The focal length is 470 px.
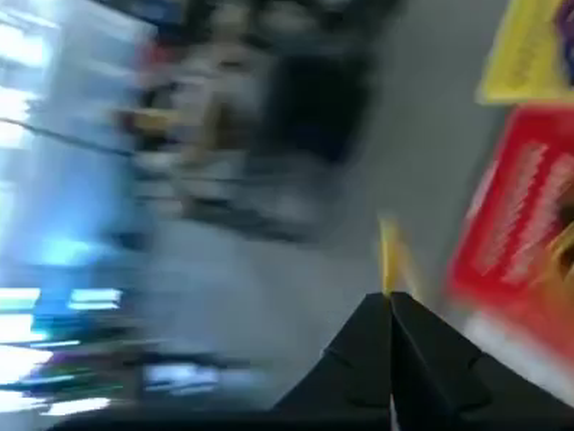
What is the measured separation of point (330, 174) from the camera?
2228 millimetres

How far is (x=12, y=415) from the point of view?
129.02 inches

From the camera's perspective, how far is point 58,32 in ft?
10.853

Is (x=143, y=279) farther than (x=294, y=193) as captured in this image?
Yes

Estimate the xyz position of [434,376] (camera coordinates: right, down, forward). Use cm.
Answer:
(2.1, 2.3, 6.5)

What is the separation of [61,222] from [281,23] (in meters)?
2.134

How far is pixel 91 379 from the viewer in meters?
3.323

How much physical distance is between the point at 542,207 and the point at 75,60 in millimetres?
3586

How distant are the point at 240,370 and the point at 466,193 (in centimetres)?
170.9

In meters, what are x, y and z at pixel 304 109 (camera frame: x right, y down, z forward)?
(0.087, -0.492, 2.196)

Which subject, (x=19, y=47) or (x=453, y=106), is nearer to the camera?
(x=453, y=106)

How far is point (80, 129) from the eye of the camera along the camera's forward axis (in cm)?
336.2

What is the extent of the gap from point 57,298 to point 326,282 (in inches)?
81.65

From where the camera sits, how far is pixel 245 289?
290.4cm

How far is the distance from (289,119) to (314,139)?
0.146 metres

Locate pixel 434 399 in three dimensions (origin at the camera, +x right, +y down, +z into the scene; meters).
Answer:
(0.021, 0.027, 0.065)

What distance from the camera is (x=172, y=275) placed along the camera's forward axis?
3466 millimetres

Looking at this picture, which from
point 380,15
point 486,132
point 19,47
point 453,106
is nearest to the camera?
point 486,132

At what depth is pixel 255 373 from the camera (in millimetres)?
2491

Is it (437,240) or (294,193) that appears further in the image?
(294,193)

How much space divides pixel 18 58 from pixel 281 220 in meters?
2.238

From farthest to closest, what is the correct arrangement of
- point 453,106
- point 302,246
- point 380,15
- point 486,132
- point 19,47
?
point 19,47 → point 302,246 → point 380,15 → point 453,106 → point 486,132

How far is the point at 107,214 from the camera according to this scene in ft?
11.175
